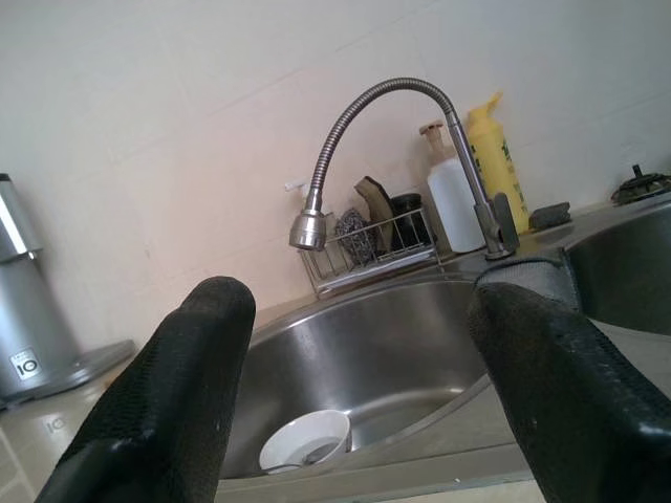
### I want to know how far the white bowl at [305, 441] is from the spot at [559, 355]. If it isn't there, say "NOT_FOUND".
approx. 52.8 centimetres

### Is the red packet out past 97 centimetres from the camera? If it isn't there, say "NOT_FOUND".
NOT_FOUND

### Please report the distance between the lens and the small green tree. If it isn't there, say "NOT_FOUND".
NOT_FOUND

